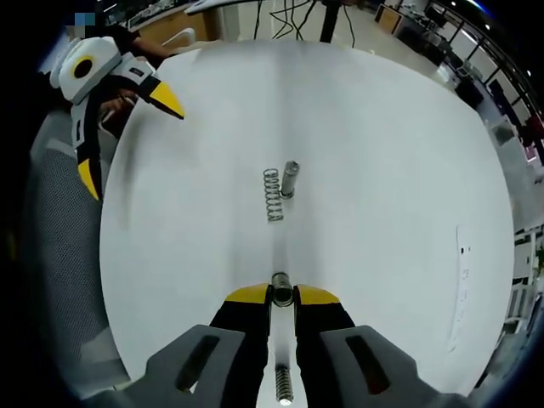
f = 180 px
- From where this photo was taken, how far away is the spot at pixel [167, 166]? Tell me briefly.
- Depth: 19.4 cm.
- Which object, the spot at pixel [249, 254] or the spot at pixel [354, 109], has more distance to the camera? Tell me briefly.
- Farther: the spot at pixel [354, 109]
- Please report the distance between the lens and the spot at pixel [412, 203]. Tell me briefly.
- Close to 19.5 cm.
